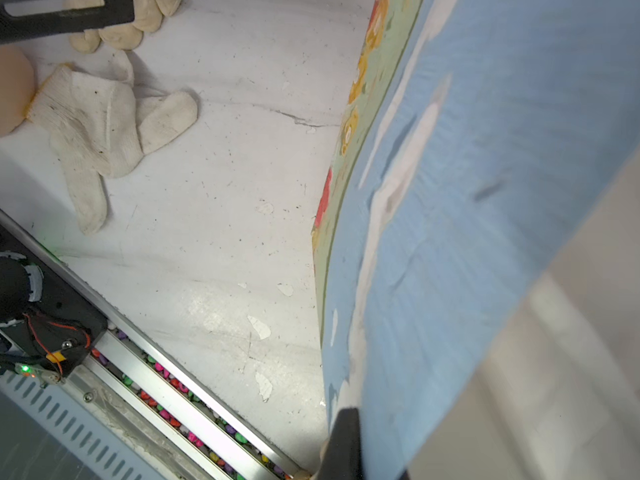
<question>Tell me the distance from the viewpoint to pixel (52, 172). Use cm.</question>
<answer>38.9 cm</answer>
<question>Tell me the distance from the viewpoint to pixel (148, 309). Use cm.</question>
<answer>37.8 cm</answer>
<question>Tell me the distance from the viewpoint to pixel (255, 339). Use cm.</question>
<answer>36.6 cm</answer>
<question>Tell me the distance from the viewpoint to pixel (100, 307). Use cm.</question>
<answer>38.4 cm</answer>
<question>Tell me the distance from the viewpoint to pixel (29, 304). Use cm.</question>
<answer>37.5 cm</answer>
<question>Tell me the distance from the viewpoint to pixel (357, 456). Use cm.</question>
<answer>7.4 cm</answer>
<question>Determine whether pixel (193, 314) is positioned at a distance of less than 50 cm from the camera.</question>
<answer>Yes</answer>
